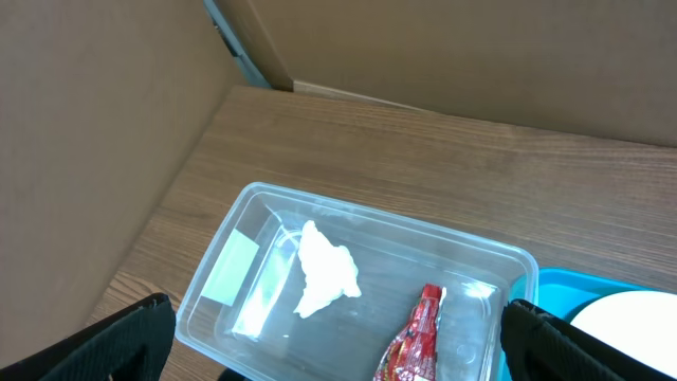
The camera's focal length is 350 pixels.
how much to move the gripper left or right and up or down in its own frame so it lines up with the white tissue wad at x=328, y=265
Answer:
Left: 0.5 inches, then down: 6.9 inches
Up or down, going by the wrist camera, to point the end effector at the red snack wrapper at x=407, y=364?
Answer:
Down
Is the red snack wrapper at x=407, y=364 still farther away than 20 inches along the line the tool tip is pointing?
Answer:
No
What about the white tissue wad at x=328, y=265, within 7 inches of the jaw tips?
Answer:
No
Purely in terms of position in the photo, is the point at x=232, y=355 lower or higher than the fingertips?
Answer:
Lower
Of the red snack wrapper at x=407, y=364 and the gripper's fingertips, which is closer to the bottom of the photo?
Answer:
The red snack wrapper at x=407, y=364
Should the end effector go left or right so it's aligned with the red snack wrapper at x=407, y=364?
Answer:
Right
